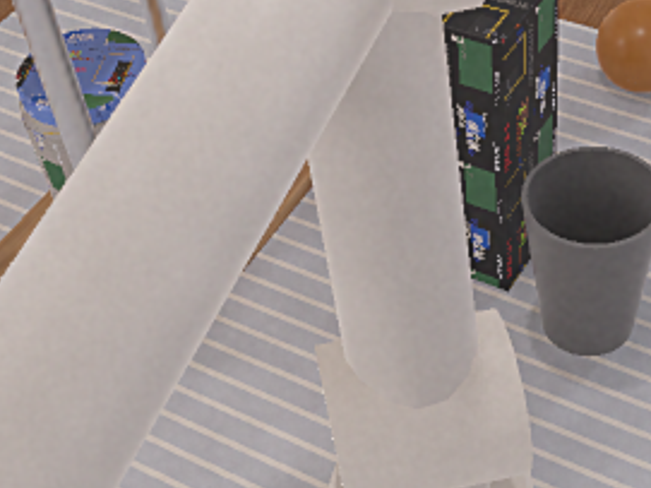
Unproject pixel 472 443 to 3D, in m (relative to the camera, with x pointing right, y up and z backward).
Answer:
(0.069, -0.094, -0.607)

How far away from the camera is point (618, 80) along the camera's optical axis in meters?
0.923

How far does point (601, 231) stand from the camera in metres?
0.790

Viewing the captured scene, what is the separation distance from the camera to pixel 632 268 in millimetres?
723

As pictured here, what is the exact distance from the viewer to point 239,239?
0.431 m

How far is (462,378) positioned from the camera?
1.990 ft

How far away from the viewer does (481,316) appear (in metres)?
0.637

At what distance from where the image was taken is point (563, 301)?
0.751m

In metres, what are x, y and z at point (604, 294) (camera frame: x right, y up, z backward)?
(0.159, -0.029, -0.735)

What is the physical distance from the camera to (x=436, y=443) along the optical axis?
606 mm

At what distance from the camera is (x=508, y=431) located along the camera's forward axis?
607 millimetres
